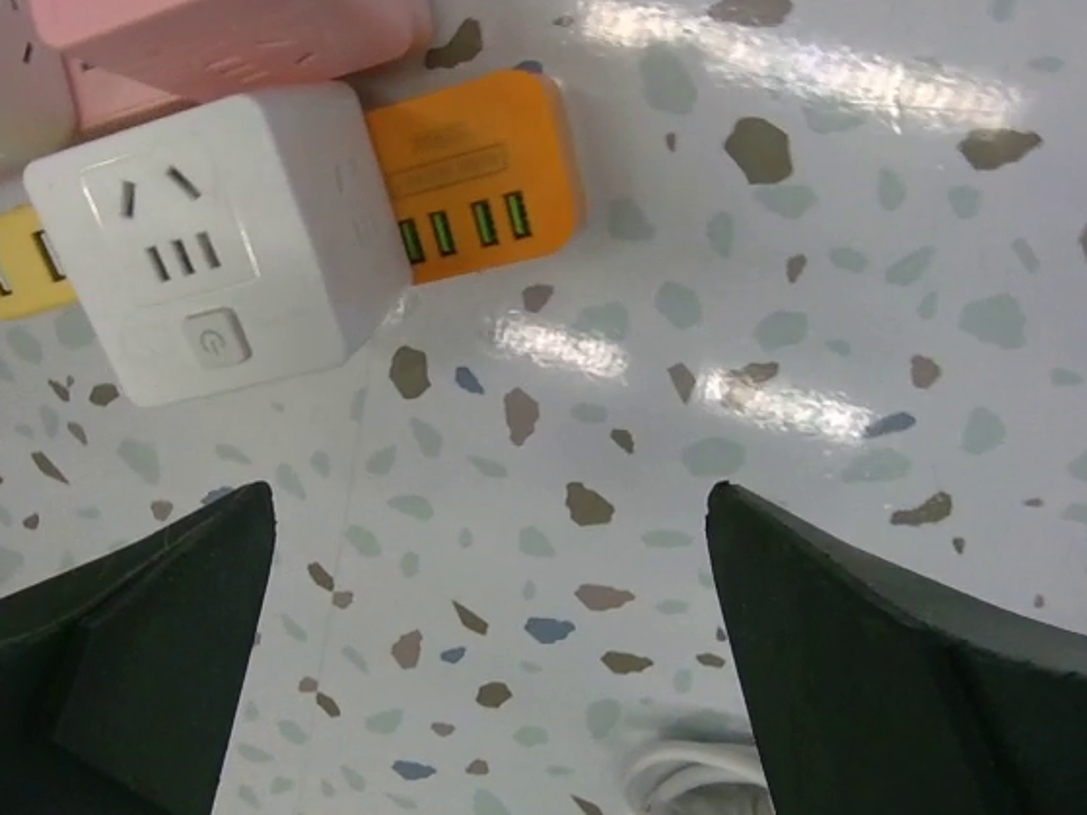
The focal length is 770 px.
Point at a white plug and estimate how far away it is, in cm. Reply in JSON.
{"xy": [222, 232], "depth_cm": 15.9}
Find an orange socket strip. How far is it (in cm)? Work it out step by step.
Location: (477, 160)
Endpoints: (393, 202), (570, 149)
Size in pixels = sqrt((570 - 393)^2 + (202 - 149)^2) = 185 px
Physical size: about 5.0 cm
Depth = focal length * physical size / size in pixels = 770 * 5.0 / 185 = 20.8 cm
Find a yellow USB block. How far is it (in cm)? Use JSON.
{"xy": [6, 261], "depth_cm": 18.8}
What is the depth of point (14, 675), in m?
0.070
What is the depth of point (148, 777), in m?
0.096
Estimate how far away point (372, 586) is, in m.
0.302
